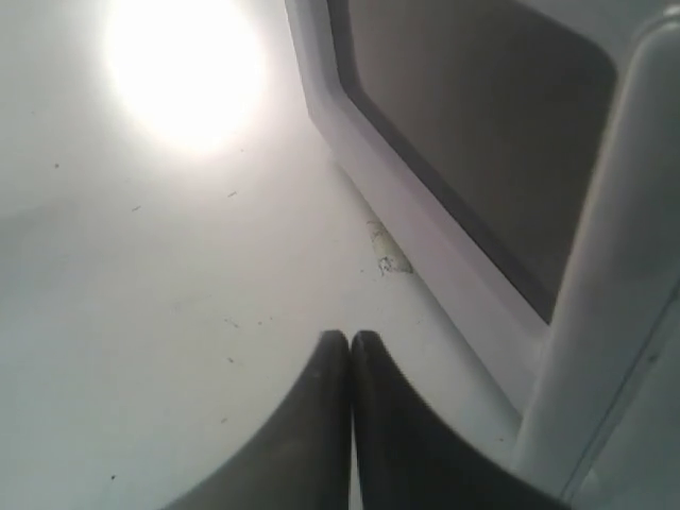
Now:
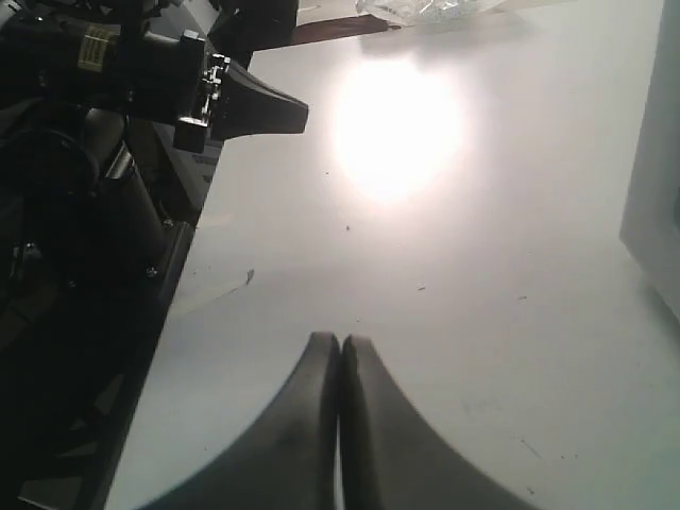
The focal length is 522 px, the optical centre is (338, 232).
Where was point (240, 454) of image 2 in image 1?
on the gripper
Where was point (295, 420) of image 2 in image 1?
on the gripper
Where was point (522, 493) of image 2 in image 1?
on the gripper
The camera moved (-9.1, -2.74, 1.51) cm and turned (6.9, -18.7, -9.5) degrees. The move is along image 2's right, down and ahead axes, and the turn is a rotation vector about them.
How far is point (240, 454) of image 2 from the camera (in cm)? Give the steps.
In image 1: it moves with the camera, so can't triangulate
Estimated depth: about 7.6 cm
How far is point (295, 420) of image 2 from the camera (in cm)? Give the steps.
In image 1: it moves with the camera, so can't triangulate
Estimated depth: about 8.5 cm
